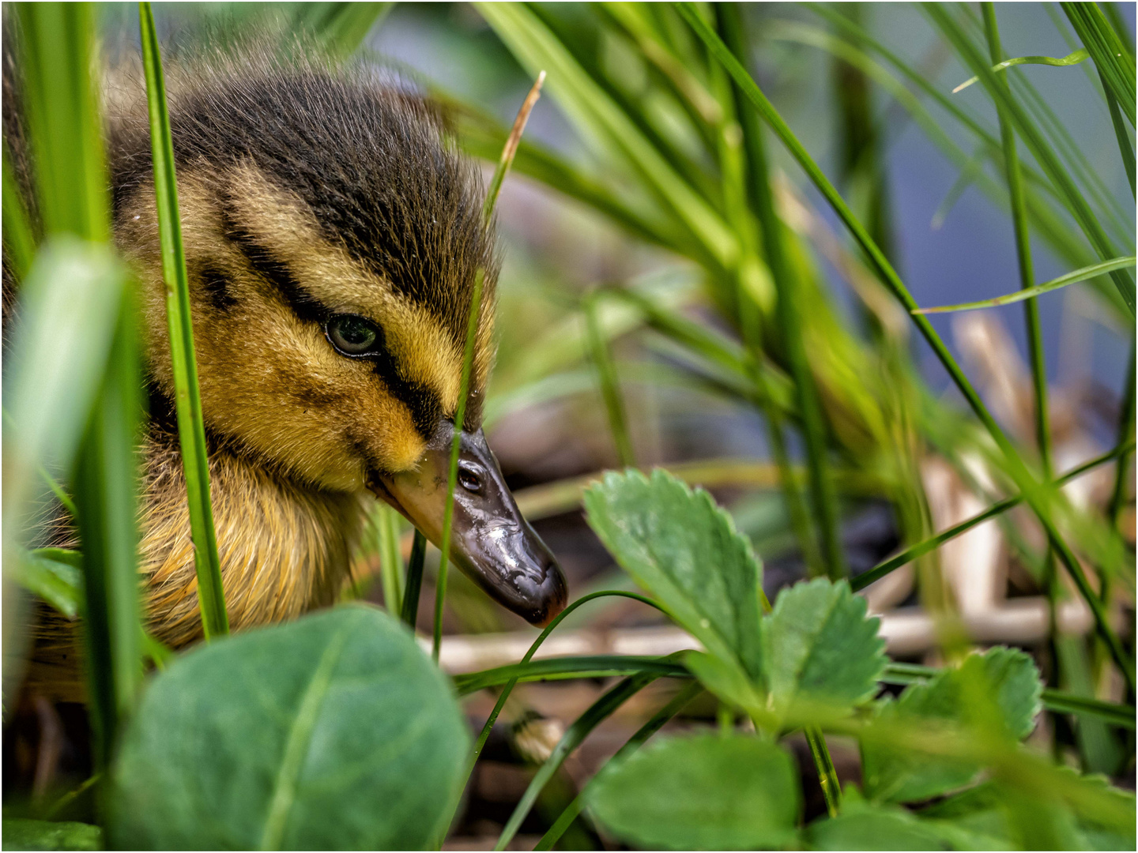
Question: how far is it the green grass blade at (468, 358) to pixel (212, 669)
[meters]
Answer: 0.041 meters

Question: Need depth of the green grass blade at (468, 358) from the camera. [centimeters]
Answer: 13.4 centimeters

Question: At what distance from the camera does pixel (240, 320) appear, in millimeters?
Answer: 165 millimeters

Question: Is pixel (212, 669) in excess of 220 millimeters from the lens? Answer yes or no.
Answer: no

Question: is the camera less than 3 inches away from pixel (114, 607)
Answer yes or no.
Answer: no

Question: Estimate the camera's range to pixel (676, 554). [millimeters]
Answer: 118 millimeters

